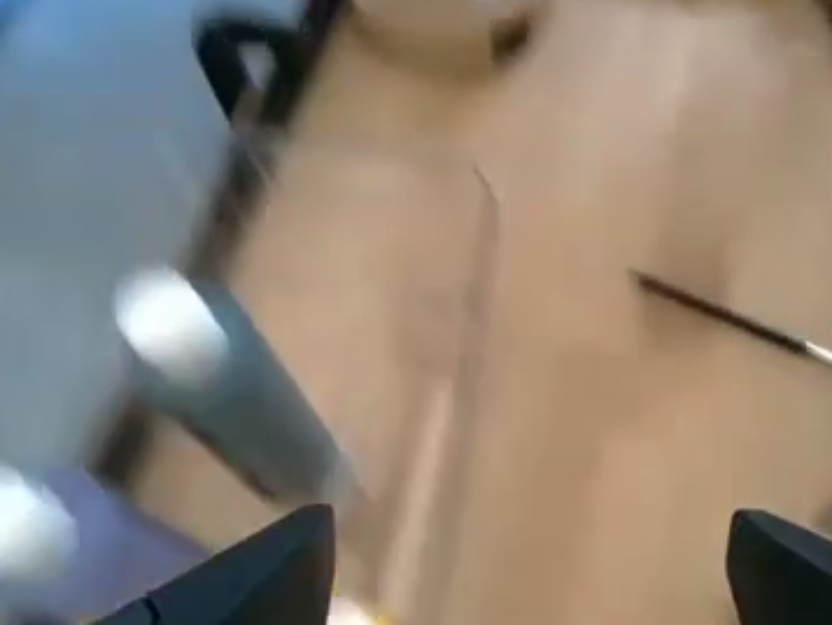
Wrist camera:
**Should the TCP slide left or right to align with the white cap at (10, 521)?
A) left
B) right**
A) left

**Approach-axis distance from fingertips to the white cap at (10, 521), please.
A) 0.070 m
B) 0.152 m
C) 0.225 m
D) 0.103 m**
D) 0.103 m

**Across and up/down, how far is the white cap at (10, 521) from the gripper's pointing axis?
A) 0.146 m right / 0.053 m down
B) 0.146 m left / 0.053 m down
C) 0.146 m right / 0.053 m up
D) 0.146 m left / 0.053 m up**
B) 0.146 m left / 0.053 m down

